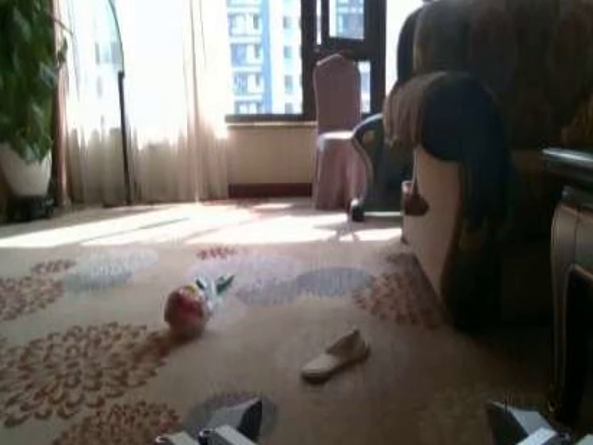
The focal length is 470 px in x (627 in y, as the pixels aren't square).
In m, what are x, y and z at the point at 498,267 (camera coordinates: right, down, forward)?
(0.692, 0.114, 1.536)

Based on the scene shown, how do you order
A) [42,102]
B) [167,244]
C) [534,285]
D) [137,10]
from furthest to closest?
[137,10]
[42,102]
[167,244]
[534,285]

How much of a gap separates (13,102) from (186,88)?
3.958 ft

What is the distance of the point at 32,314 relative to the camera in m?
1.904

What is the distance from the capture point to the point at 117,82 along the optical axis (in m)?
3.942

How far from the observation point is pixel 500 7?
199.7 centimetres

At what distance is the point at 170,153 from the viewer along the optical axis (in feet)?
13.357

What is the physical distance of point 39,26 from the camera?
11.395ft

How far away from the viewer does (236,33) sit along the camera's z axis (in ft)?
13.647

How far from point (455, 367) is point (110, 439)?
94.0 centimetres

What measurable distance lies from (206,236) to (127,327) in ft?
3.961

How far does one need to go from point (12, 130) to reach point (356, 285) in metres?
2.587

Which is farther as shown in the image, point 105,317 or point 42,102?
point 42,102

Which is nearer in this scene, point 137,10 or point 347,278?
point 347,278

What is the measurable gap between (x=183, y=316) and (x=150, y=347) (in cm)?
12.8

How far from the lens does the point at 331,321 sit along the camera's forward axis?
1.703 metres

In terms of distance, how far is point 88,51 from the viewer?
4.028 m

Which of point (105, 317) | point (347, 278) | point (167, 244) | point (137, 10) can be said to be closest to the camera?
point (105, 317)

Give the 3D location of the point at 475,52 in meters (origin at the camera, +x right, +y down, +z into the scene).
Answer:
(0.776, -0.550, 1.991)

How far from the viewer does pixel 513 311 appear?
5.101ft

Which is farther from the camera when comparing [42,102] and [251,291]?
[42,102]

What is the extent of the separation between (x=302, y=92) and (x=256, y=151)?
563mm

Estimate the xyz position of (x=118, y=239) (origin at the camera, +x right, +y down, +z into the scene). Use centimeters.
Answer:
(-105.7, 8.5, 294.7)
